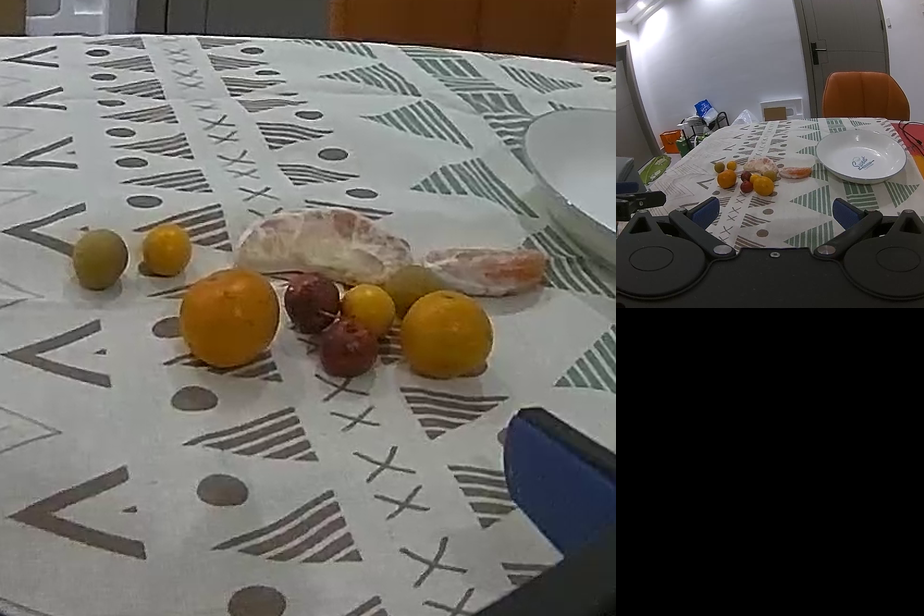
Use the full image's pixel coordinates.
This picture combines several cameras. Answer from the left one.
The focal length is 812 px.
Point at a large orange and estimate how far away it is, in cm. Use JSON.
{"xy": [230, 317], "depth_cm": 32.0}
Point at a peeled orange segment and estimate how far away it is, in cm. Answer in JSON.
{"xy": [485, 268], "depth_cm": 38.4}
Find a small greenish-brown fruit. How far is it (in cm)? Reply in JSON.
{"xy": [99, 257], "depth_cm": 36.2}
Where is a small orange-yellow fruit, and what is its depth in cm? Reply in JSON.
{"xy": [164, 249], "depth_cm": 37.7}
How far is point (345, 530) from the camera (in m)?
0.262
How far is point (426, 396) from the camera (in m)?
0.328
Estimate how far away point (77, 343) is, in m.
0.334
